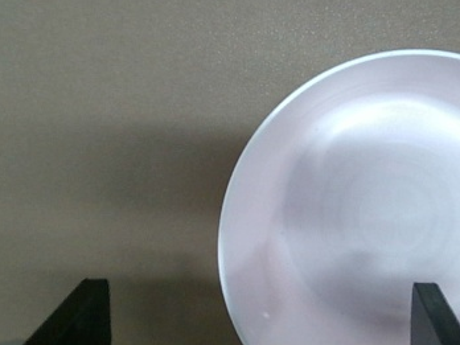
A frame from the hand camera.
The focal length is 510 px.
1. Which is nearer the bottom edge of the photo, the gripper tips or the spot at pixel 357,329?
the spot at pixel 357,329
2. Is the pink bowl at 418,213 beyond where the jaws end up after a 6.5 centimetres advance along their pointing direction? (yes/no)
no
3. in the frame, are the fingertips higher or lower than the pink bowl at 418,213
lower
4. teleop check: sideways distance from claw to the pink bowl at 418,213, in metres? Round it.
0.06 right
